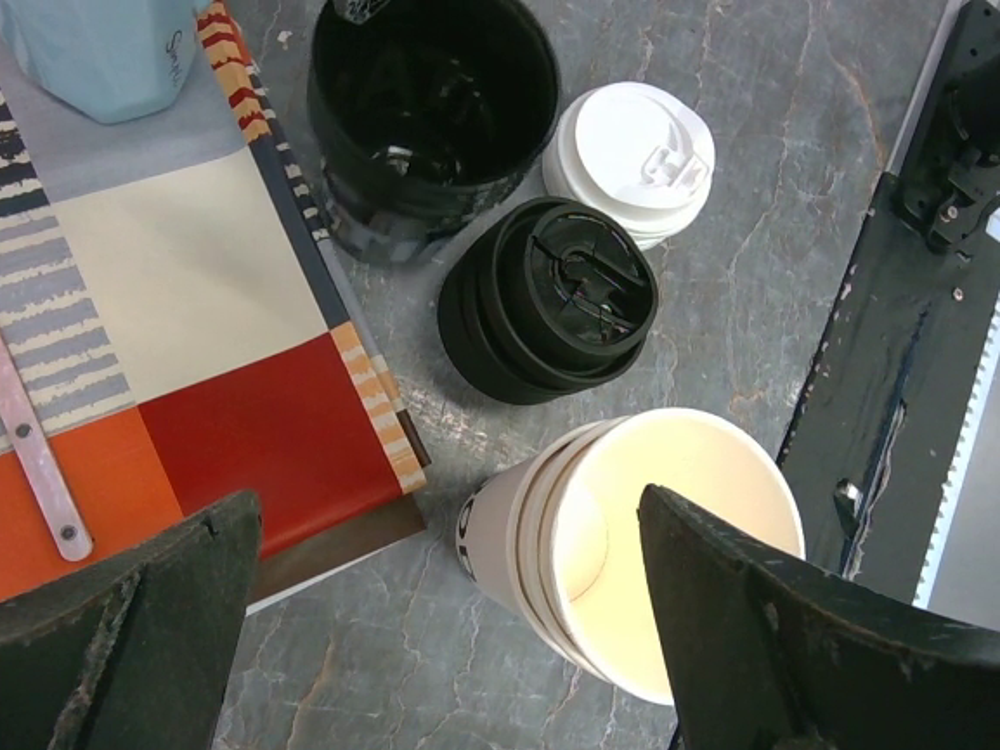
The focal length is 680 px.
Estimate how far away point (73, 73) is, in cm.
26.0
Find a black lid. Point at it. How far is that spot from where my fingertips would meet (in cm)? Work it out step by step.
Where the fingertips would meet: at (447, 502), depth ≈ 14.9 cm
Black lid: at (558, 298), depth ≈ 29.0 cm
Ahead = object depth - fingertip depth = 29.0 - 14.9 = 14.1 cm
Right of the fingertips ≈ 4.6 cm
Down from the fingertips ≈ -6.9 cm
Total distance = √(ahead² + right² + down²) = √(14.1² + 4.6² + (-6.9)²) = 16.4 cm
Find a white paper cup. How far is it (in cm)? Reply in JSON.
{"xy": [602, 551], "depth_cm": 30.8}
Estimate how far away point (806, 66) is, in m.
0.446
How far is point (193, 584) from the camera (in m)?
0.112
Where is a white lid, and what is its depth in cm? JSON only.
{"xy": [636, 158], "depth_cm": 35.4}
